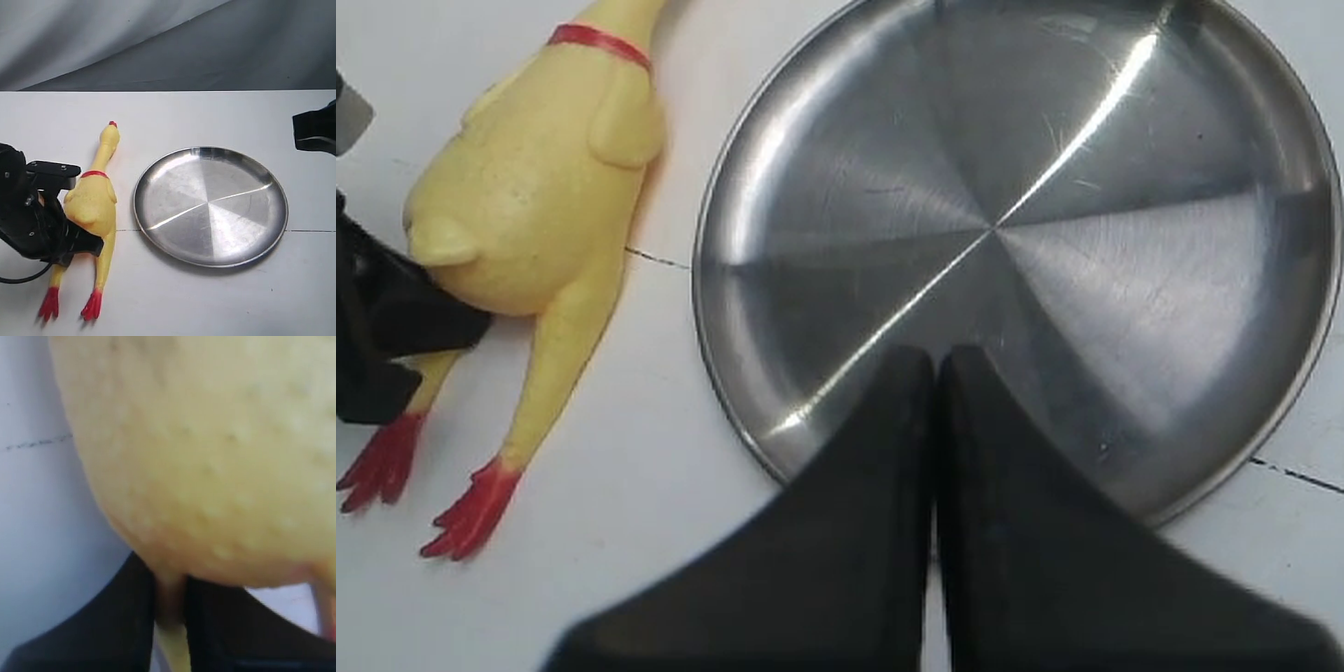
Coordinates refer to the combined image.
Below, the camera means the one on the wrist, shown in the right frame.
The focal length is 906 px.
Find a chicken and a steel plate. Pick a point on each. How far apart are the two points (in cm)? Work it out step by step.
Chicken: pixel (537, 170), depth ≈ 38.0 cm
Steel plate: pixel (1069, 170), depth ≈ 39.1 cm
Offset across the image ≈ 22.4 cm
Depth offset = 39.1 − 38.0 = 1.1 cm
Total distance = √(offset across the image² + depth offset²) = √(22.4² + 1.1²) = 22.4 cm
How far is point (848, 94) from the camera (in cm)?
43.7
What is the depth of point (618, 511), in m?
0.387
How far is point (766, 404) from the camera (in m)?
0.379
